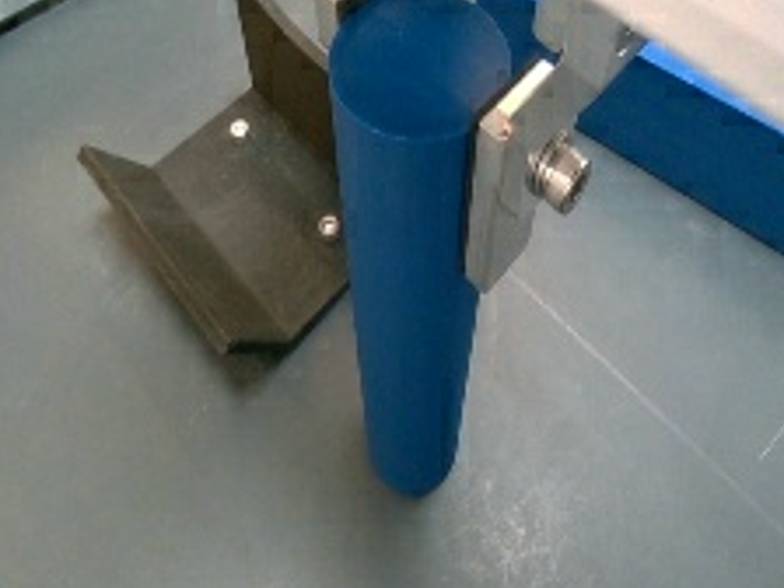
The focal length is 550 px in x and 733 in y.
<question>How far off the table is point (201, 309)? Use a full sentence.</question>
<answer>Point (201, 309) is 1.4 inches above the table.</answer>
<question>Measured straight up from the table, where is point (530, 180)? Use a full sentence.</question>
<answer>Measured up from the table, point (530, 180) is at 5.6 inches.</answer>
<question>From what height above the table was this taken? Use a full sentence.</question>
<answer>The lens's height over the table is 8.9 inches.</answer>
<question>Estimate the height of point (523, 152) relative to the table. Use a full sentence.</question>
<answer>Relative to the table, the height of point (523, 152) is 5.8 inches.</answer>
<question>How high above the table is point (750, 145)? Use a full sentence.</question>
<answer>Point (750, 145) is 1.5 inches above the table.</answer>
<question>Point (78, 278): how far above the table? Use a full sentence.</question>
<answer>Measured up from the table, point (78, 278) is at 0.0 inches.</answer>
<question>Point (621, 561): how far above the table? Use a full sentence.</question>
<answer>Point (621, 561) is 0.0 inches above the table.</answer>
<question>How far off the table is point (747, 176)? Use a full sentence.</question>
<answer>Point (747, 176) is 1.0 inches above the table.</answer>
